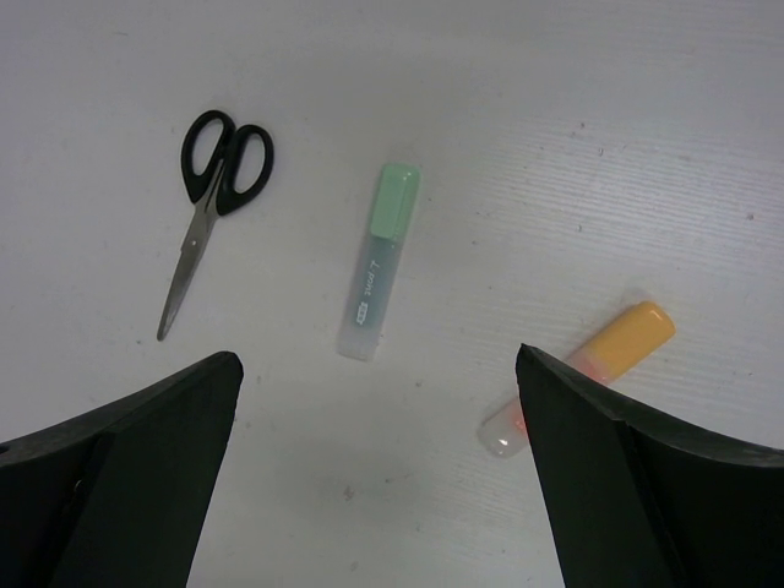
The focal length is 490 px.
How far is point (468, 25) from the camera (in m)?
0.29
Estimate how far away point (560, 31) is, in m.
0.28
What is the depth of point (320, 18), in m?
0.30
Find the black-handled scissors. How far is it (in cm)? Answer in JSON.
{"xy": [202, 226], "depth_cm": 31.9}
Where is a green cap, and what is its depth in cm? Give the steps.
Position in the image: (395, 202)
Endpoints: (385, 238), (404, 164)
Size in pixels = √((404 - 385)² + (238 - 164)²) = 76 px
Actual size ≈ 4.4 cm
Distance = focal length × actual size / size in pixels = 490 × 4.4 / 76 = 28.4 cm
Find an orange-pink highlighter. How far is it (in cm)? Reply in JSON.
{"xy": [631, 339], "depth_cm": 25.4}
